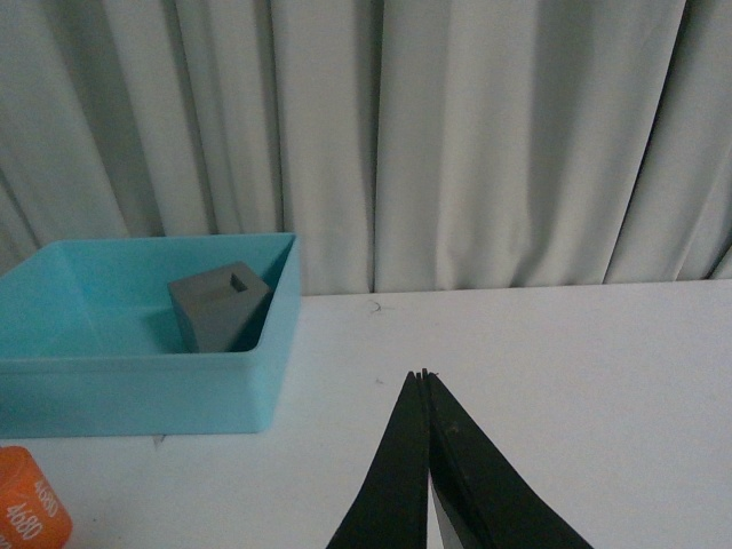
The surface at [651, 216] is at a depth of 57.0 centimeters.
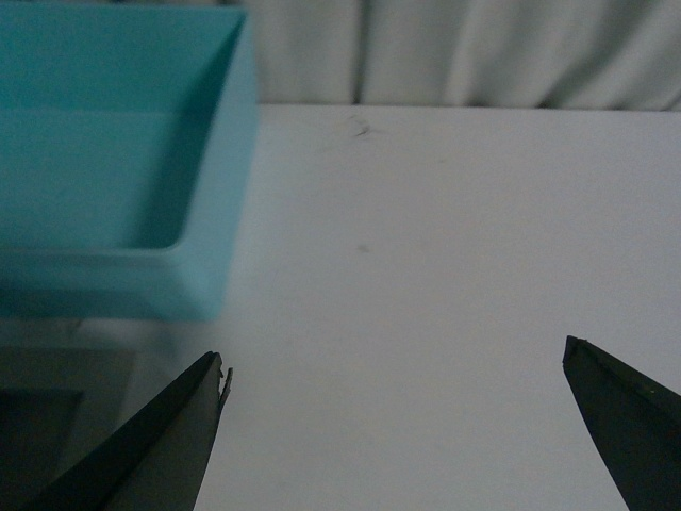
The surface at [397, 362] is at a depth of 29.4 centimeters.
